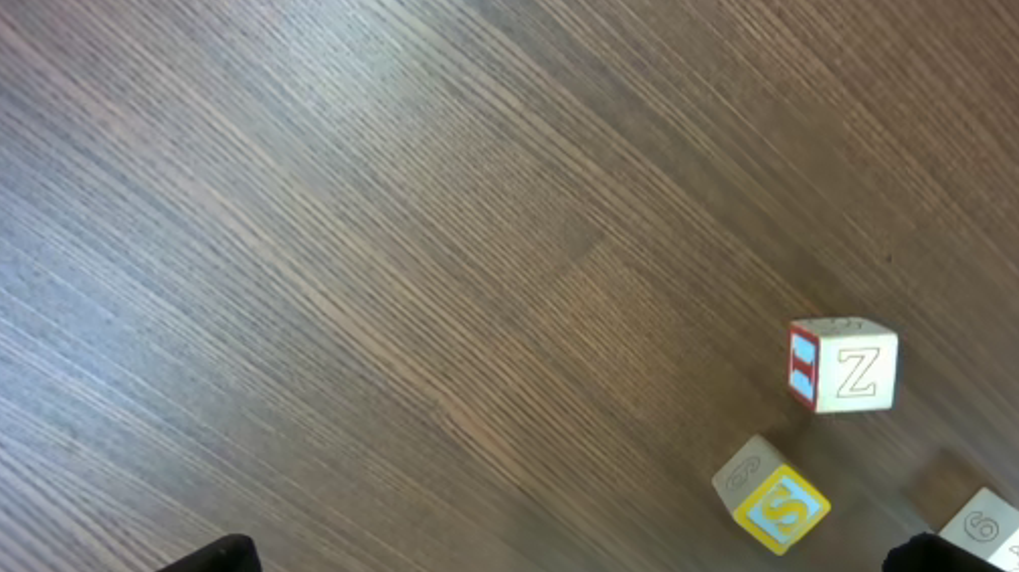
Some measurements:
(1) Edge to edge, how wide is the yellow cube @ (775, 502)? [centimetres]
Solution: The real-world width of the yellow cube @ (775, 502) is close to 4.0 cm.
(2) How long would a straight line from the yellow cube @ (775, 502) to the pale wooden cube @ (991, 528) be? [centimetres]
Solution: distance from the yellow cube @ (775, 502) to the pale wooden cube @ (991, 528) is roughly 10.3 cm
